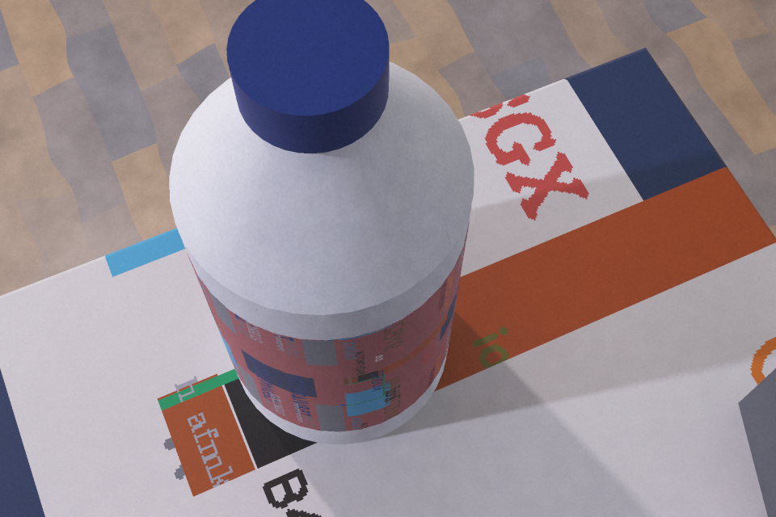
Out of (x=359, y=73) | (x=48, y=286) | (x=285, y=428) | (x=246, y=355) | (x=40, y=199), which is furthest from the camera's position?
(x=40, y=199)

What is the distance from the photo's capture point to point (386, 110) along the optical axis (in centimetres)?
20.3

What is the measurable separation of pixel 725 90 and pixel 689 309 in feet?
3.097

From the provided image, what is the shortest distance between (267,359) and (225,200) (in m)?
0.055

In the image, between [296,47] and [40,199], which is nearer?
[296,47]

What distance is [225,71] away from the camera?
120.6 centimetres

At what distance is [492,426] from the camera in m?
0.313

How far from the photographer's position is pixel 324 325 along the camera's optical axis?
0.220 m

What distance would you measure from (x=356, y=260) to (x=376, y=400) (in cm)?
7.7

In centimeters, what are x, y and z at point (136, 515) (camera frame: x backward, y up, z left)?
(-30.1, -7.7, 7.5)

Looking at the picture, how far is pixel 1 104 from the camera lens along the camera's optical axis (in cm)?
118.5

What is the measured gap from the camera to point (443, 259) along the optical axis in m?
0.219

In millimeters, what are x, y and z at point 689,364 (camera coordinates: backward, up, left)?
(-322, -34, -96)

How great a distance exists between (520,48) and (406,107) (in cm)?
104.9

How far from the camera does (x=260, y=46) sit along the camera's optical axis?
0.611ft

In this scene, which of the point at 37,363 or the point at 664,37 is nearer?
the point at 37,363

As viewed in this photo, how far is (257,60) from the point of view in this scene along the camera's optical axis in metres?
0.185
